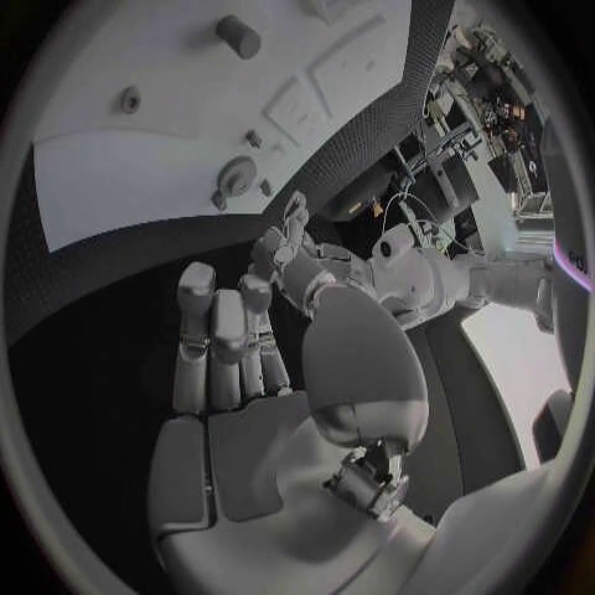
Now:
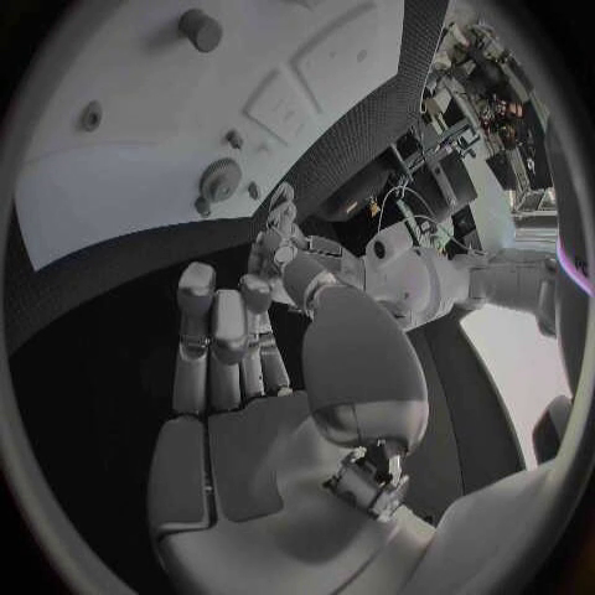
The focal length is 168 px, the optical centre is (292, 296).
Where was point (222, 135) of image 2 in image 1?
[242, 134]
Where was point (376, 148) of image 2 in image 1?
[380, 149]
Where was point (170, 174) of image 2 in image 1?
[192, 167]
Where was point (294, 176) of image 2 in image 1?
[303, 176]
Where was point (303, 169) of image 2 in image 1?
[311, 169]
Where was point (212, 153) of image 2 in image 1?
[232, 150]
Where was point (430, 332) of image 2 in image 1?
[431, 332]
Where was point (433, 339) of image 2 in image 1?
[433, 338]
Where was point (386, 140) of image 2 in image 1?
[389, 142]
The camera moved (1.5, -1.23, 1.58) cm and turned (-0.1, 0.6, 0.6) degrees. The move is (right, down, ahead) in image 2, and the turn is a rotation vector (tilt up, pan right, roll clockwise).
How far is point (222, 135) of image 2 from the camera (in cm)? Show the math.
Match in image 1: (242, 134)
Lens distortion: too large to triangulate
Estimated depth ≈ 14.3 cm
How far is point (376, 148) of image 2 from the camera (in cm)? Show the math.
Match in image 1: (380, 149)
Lens distortion: too large to triangulate
Estimated depth ≈ 43.7 cm
